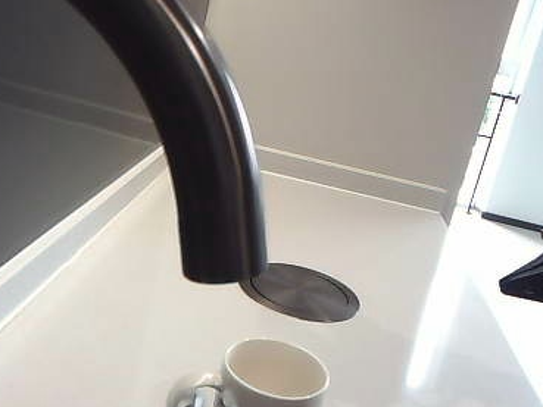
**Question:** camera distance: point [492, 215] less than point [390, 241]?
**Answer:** no

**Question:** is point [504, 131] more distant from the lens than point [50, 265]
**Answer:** yes

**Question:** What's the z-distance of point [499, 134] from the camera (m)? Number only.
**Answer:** 3.711

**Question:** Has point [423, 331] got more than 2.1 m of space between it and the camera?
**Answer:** no

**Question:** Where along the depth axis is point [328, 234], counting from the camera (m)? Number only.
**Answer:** 1.142

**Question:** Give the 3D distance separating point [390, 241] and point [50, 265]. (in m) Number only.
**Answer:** 0.616

